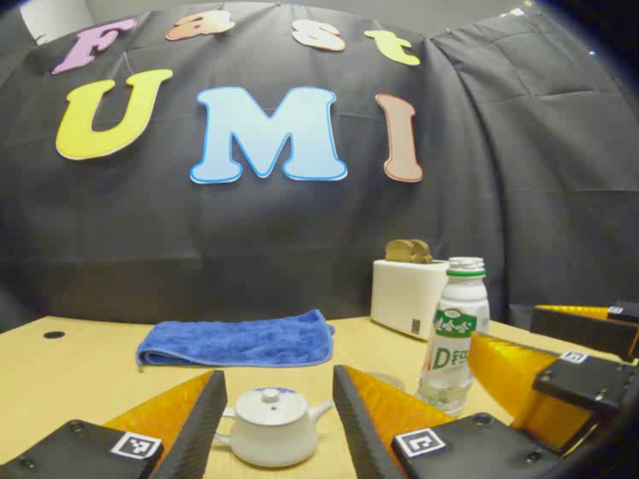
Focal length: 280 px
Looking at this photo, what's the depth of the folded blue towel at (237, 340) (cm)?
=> 47.8 centimetres
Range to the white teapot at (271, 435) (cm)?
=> 17.0 centimetres
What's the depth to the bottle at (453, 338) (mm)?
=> 226 millimetres
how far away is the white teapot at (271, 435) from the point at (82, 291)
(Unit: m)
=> 0.724 metres
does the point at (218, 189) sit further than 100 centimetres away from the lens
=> No
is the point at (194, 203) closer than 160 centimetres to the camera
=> Yes
